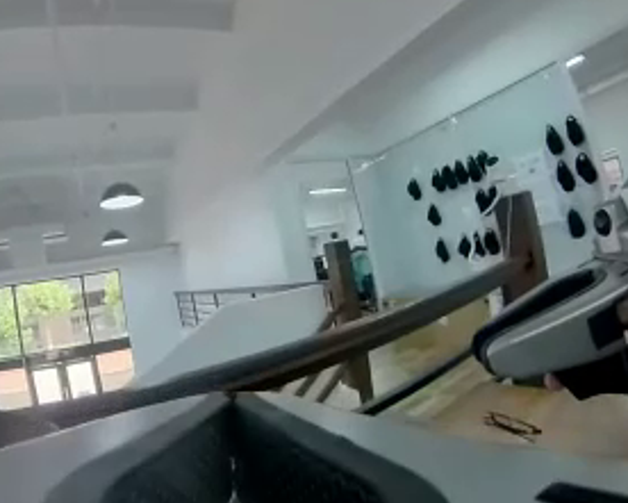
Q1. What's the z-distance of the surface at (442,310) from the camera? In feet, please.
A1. ~3.3 ft

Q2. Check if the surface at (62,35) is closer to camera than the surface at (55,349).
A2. Yes

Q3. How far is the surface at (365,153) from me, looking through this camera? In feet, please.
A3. ~14.6 ft

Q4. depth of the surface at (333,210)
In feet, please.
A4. ~15.2 ft

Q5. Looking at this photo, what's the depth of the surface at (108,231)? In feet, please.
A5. ~17.0 ft

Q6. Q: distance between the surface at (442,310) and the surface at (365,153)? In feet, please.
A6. ~12.2 ft

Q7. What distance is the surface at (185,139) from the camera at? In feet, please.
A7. ~15.4 ft

